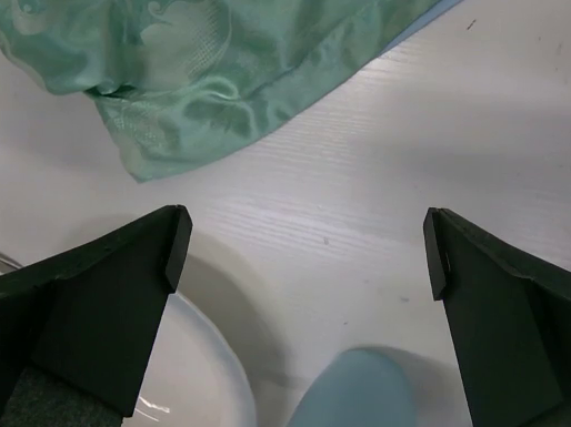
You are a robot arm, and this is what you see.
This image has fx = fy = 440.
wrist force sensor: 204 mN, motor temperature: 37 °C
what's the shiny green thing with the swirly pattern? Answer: a piece of satiny cloth
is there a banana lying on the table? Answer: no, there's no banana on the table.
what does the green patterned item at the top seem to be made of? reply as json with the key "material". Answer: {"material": "satiny fabric"}
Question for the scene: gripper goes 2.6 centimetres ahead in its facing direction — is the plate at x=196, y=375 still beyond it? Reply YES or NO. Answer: NO
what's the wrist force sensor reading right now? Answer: the wrist force sensor reads 204 mN.
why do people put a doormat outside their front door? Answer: so people can wipe dirt off their shoes before coming in.
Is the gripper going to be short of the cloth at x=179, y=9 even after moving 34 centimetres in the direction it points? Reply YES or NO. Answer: NO
